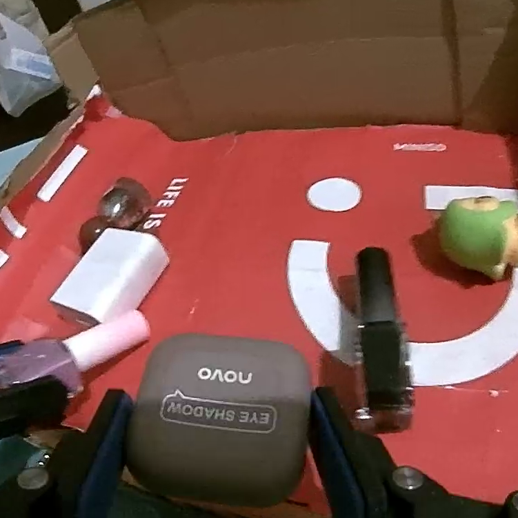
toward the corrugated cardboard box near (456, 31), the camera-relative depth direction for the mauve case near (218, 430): farther
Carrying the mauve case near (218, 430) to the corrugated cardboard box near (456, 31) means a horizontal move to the right in the frame.
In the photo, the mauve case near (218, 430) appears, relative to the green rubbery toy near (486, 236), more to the left.
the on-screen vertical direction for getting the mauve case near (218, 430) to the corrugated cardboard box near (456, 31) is up
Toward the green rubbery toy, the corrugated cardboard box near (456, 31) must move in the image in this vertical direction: down.
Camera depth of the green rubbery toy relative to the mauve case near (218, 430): farther.
